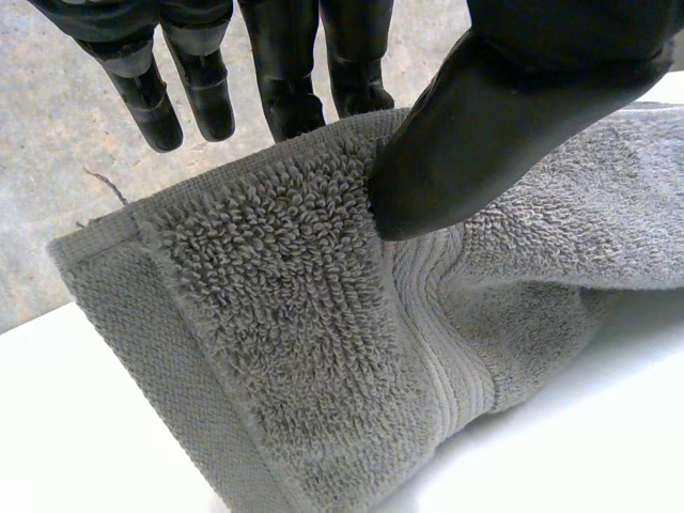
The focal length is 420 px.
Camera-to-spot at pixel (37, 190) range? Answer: roughly 0.574 m
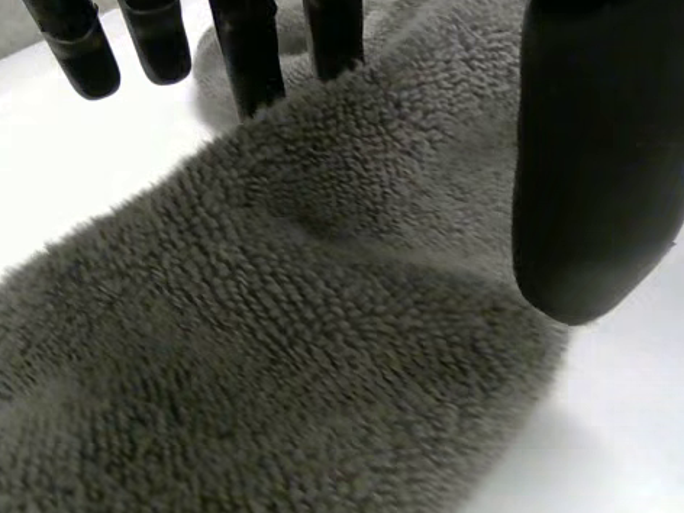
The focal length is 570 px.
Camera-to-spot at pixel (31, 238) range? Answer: roughly 0.269 m
